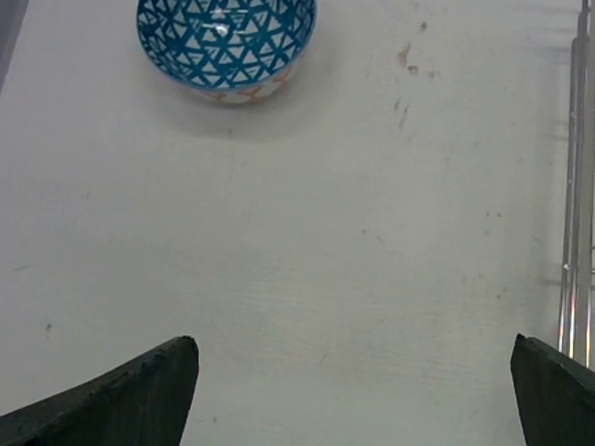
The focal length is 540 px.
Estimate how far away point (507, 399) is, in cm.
34.9
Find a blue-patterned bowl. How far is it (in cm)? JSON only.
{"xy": [224, 17], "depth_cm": 39.3}
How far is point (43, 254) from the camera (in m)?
0.370
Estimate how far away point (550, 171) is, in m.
0.382
